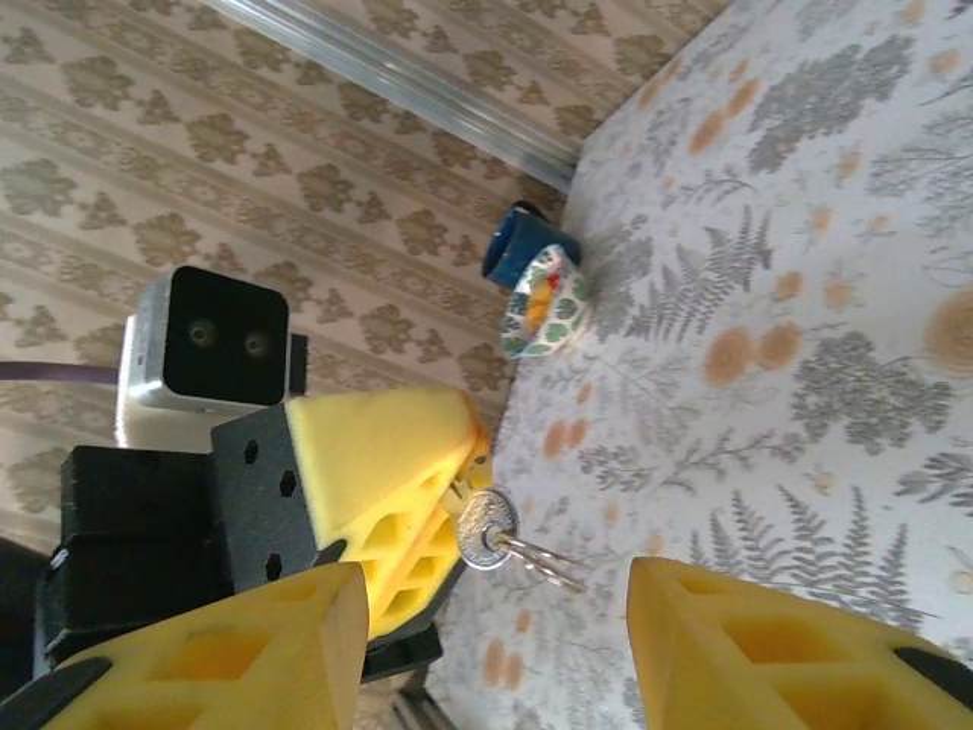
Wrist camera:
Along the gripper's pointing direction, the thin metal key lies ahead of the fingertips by 28 millimetres.
